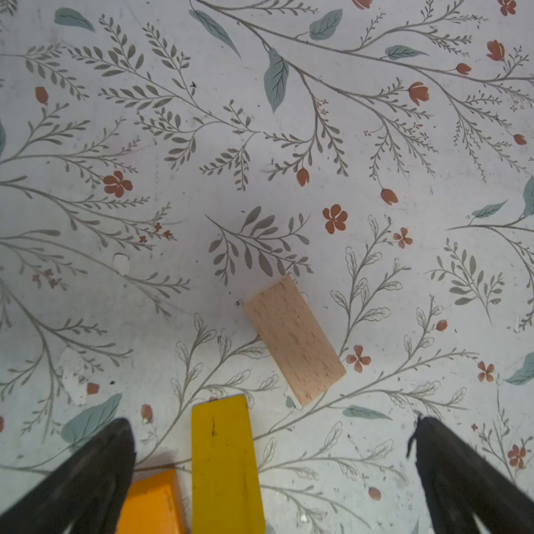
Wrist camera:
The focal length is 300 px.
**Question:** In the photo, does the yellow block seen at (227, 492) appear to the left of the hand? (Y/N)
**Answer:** Y.

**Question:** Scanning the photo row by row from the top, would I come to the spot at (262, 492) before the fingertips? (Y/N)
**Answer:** N.

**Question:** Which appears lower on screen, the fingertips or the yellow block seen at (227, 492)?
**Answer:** The yellow block seen at (227, 492).

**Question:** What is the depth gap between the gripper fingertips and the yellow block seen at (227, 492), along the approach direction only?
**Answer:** Approx. 1.4 centimetres.

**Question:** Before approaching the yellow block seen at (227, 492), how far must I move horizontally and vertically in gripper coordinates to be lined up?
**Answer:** Left by 2.1 centimetres and down by 5.5 centimetres.

